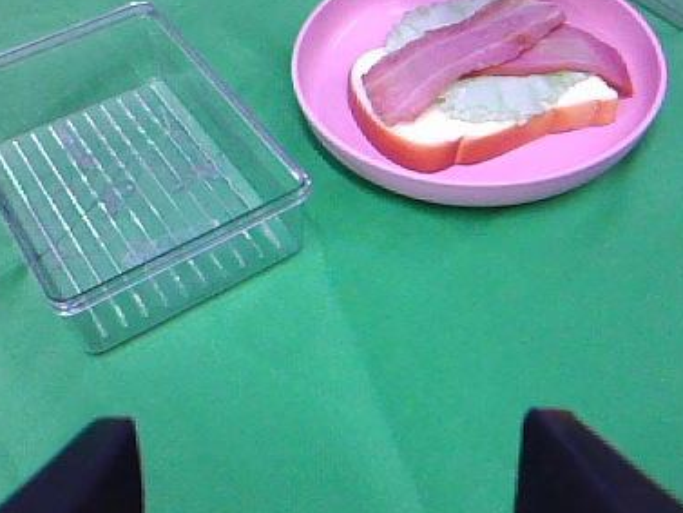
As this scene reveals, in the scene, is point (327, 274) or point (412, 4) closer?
point (327, 274)

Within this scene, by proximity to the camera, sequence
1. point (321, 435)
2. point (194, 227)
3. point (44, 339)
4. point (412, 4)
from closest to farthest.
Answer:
point (321, 435), point (44, 339), point (194, 227), point (412, 4)

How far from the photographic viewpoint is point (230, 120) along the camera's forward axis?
19.17 inches

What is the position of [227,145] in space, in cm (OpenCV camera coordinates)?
(-6.5, -6.3, 50.7)

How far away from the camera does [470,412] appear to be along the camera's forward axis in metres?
0.40

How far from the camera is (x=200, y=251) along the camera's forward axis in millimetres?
414

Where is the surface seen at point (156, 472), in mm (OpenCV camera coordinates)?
(-80, 94, 390)

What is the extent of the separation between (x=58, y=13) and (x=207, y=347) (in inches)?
12.01

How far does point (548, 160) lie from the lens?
1.635 feet

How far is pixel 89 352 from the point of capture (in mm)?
429

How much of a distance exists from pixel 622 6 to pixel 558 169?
12.1cm

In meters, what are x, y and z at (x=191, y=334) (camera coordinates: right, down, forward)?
(-0.073, 0.038, 0.435)

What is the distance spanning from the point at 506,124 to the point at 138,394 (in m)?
0.24

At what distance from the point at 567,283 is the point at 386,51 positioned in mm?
180

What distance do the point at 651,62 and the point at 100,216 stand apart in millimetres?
322

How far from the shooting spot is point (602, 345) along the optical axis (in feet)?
1.39

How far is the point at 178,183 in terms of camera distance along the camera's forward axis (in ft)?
1.64

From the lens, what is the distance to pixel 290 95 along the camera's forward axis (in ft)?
1.79

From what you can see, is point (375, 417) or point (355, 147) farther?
point (355, 147)

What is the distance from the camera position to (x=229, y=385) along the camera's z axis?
0.42 m

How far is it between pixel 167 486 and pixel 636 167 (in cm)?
30.0

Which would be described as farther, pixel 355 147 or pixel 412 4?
pixel 412 4

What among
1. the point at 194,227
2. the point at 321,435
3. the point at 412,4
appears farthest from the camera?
the point at 412,4
